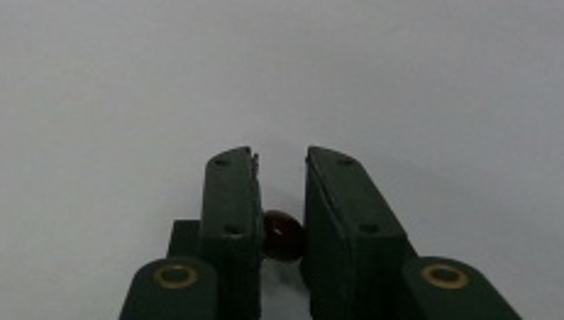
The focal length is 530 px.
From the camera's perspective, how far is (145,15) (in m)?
0.146

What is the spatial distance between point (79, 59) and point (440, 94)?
95mm

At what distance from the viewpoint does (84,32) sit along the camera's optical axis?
0.144 m

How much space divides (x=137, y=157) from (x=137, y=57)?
0.030m

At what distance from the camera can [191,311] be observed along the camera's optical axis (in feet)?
0.202

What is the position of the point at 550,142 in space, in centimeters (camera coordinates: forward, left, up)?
(13.1, -6.3, 0.4)

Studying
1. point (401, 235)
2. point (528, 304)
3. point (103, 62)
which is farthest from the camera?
point (103, 62)

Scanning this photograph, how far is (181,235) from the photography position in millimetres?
86

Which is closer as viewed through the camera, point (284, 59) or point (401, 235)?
point (401, 235)

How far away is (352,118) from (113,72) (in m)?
0.064

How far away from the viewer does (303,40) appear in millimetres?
143

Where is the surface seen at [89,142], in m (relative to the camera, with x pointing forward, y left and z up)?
(0.129, 0.048, 0.004)

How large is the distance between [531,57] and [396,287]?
0.095 m

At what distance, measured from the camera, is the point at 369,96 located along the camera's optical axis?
0.136m

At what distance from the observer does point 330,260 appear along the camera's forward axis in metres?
0.081

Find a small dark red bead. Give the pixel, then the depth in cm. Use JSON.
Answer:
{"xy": [279, 233], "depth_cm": 9.3}

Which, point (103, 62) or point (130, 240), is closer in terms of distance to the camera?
point (130, 240)

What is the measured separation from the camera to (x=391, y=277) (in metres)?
0.075
